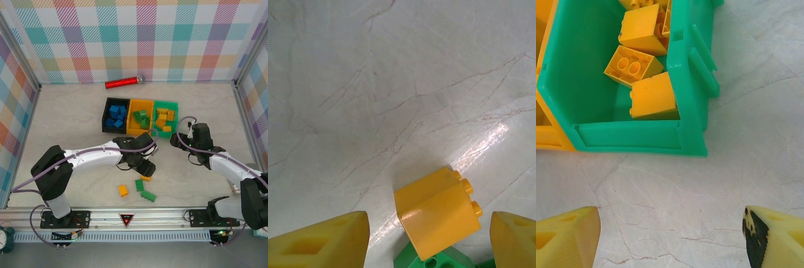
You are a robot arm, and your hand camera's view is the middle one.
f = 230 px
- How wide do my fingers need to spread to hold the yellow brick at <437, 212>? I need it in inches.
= 1.7
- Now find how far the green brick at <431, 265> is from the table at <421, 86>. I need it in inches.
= 4.4
